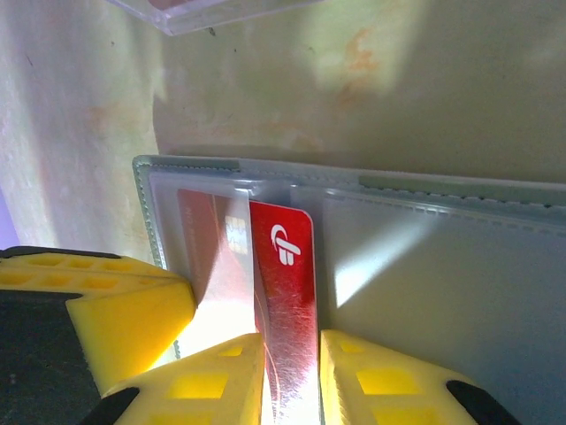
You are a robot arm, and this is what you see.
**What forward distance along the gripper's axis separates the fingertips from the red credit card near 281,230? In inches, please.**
About 0.3 in.

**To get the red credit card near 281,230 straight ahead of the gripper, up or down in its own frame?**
Up.

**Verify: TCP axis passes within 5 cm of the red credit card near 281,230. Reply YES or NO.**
YES.

